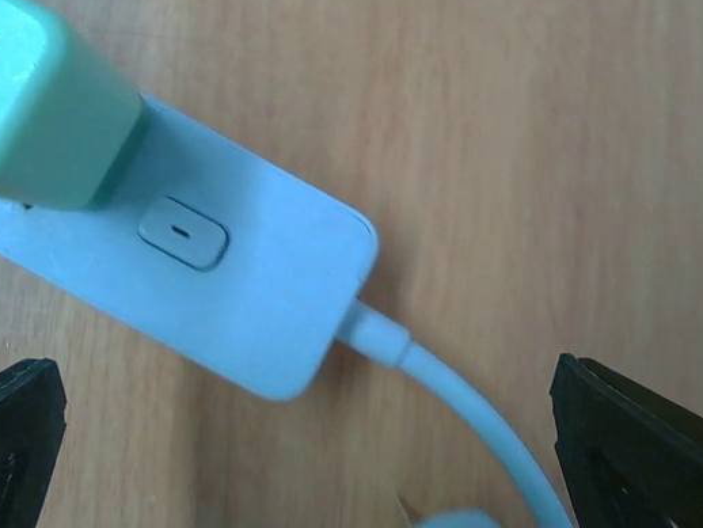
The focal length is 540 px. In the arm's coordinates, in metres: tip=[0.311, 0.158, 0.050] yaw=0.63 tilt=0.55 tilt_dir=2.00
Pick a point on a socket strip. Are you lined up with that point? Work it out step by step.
Socket strip: pixel (225, 285)
Where the gripper would land: (296, 368)
Error right in the image ≈ -0.015 m
Error up in the image ≈ 0.017 m
Image right, in the arm's axes = (cos(yaw), sin(yaw)) = (cos(0.63), sin(0.63)) = (0.808, 0.589)
Image up, in the arm's axes = (-sin(yaw), cos(yaw)) = (-0.589, 0.808)
Move = error right × image right + error up × image up = -0.015 × (0.808, 0.589) + 0.017 × (-0.589, 0.808) = (-0.022, 0.005) m
Goal = tip + move = (0.311, 0.158) + (-0.022, 0.005) = (0.289, 0.163) m
Length of the move = √((-0.022)² + 0.005²) = 0.023 m
Lined up (within 0.02 m)? 0.023 ≥ 0.02, so no
